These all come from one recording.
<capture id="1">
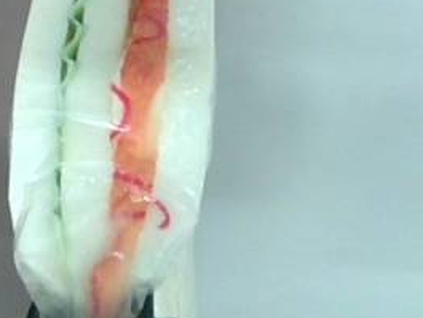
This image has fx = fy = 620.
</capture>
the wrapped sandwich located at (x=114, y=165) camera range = 5.3 in
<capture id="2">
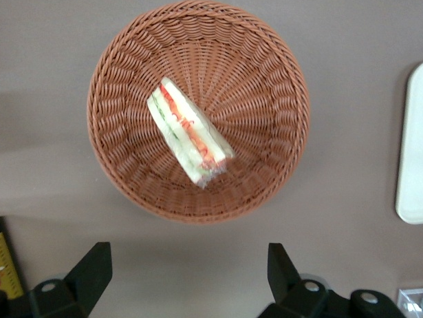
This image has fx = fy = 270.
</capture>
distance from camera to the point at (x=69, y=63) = 14.9 in
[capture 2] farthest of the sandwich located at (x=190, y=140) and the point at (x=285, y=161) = the point at (x=285, y=161)
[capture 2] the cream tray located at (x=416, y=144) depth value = 16.6 in
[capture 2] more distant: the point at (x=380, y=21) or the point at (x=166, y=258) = the point at (x=166, y=258)
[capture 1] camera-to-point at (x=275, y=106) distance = 12.0 in
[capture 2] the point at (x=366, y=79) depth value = 15.4 in
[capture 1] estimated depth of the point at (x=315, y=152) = 12.4 in
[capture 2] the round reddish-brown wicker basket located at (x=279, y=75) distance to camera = 13.8 in
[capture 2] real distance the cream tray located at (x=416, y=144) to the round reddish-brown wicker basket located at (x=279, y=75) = 10.3 in
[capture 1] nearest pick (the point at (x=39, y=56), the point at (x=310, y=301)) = the point at (x=39, y=56)
